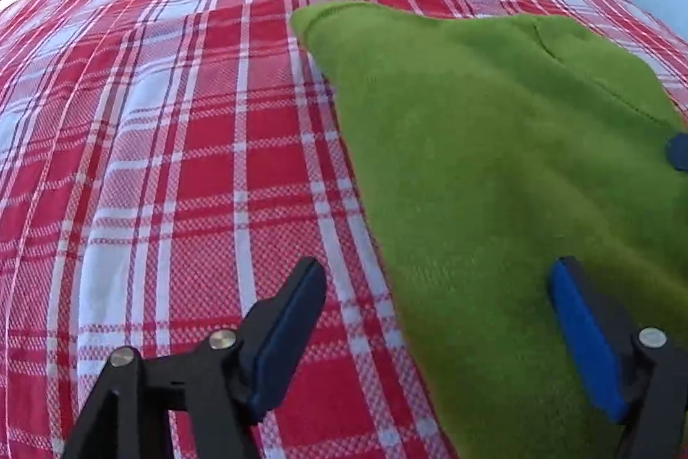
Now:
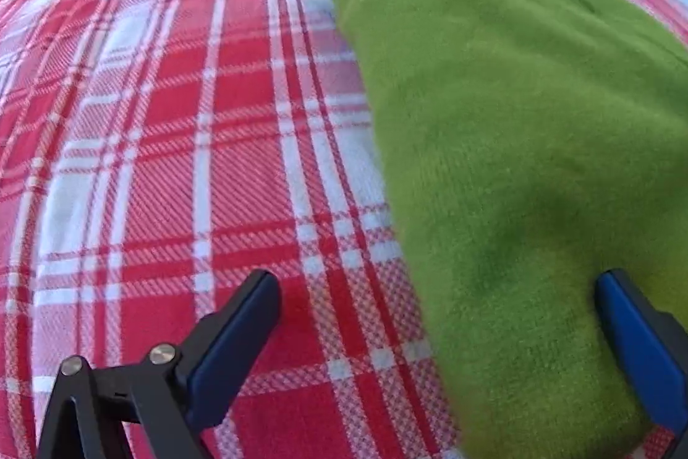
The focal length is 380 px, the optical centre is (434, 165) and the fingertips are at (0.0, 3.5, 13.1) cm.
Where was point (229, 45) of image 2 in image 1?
[255, 114]
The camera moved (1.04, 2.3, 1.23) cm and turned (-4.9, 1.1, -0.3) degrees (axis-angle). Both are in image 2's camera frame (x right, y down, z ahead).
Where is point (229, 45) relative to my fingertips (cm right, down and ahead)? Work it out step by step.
In image 1: (255, 114)
Lens distortion: too large to triangulate
Depth ≈ 20.0 cm
Right of the camera ≈ -12.6 cm
Down from the camera ≈ -7.3 cm
Offset = (right, down, depth) − fingertips = (-12.6, -7.3, 20.0) − (0.0, 3.5, 13.1) = (-12.6, -10.8, 6.9) cm
Between the fingers? no
